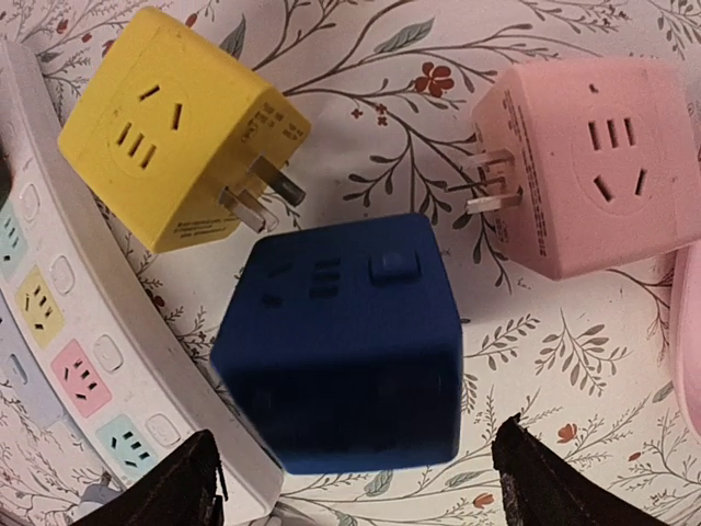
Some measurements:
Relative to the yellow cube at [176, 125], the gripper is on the right.
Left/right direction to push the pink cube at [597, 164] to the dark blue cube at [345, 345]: left.
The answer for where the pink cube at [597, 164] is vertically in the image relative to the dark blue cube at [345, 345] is up.
